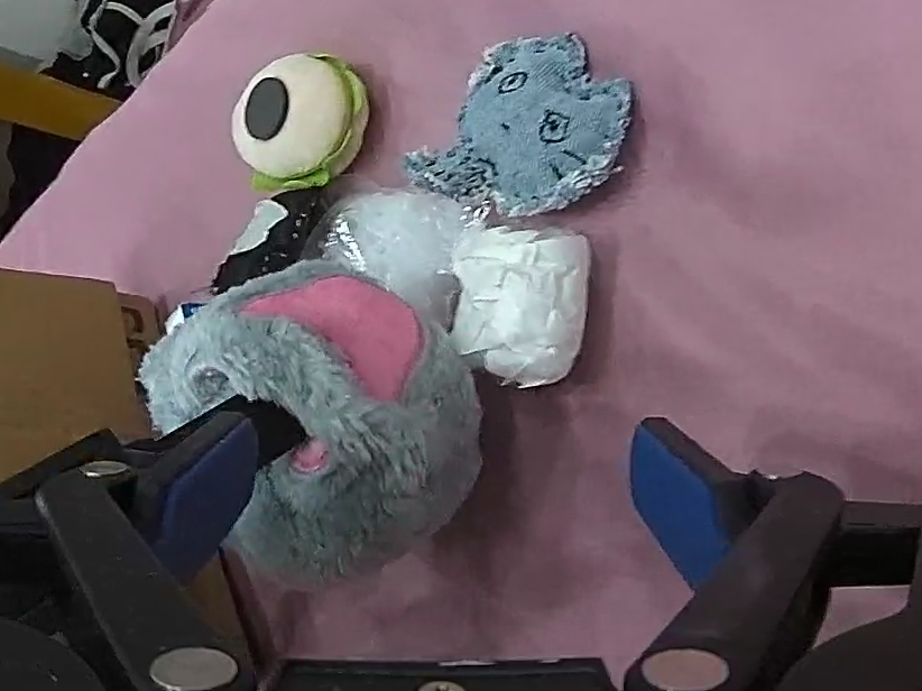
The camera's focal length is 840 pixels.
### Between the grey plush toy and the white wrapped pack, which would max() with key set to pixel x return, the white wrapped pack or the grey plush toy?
the white wrapped pack

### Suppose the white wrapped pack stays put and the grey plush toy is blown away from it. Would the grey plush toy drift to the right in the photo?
no

